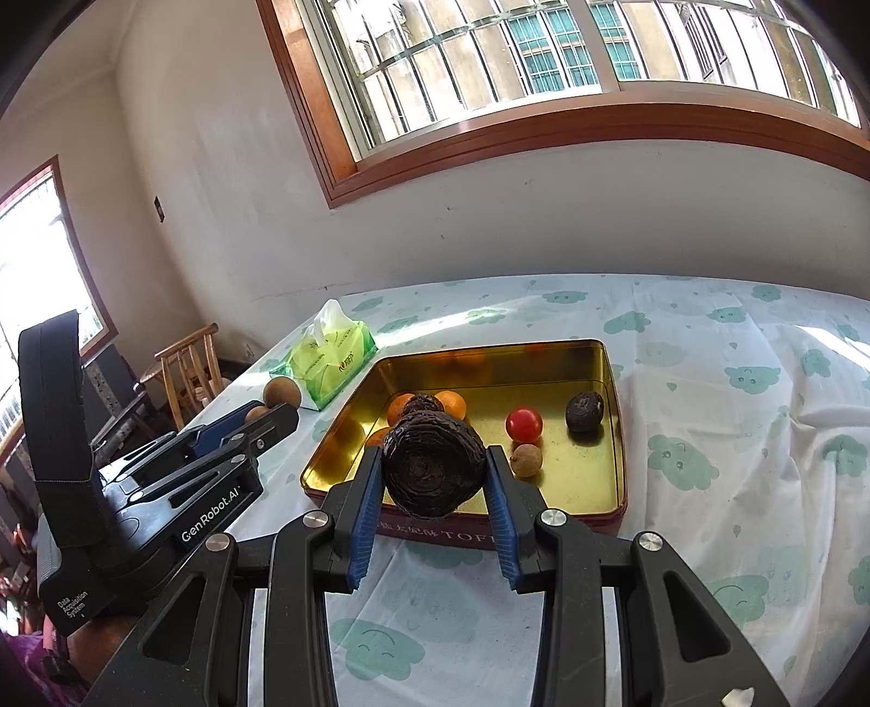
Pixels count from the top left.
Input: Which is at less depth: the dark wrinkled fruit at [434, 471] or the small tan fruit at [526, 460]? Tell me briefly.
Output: The dark wrinkled fruit sits closer.
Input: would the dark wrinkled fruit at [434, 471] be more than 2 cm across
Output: Yes.
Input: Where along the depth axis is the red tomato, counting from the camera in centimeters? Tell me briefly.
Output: It's about 26.0 cm away.
